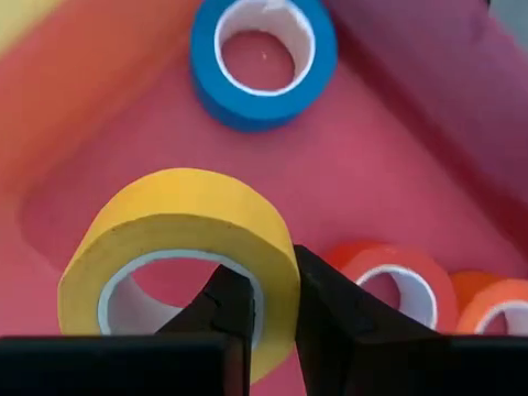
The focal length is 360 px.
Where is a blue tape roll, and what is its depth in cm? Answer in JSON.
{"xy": [252, 110], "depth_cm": 15.4}
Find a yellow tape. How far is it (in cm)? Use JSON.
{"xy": [186, 213], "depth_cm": 7.5}
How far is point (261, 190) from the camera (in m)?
0.173
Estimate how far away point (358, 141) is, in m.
0.177
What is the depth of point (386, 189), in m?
0.177
